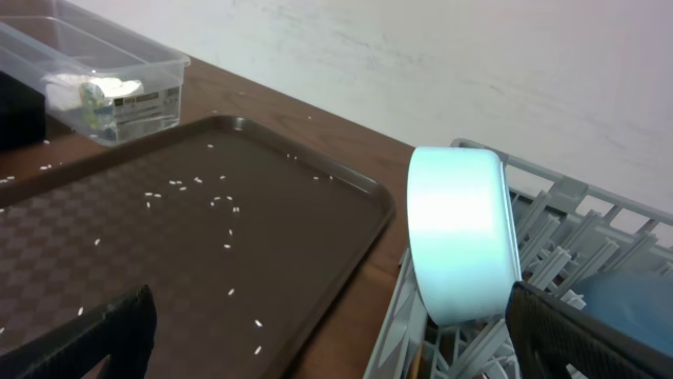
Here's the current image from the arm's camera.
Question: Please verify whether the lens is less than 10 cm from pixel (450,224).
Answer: no

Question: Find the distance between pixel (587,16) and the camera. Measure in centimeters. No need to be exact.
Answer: about 45 cm

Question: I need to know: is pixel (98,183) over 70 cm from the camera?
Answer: no

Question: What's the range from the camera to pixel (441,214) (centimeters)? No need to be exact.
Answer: about 18 cm

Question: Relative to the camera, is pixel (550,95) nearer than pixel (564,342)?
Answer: no

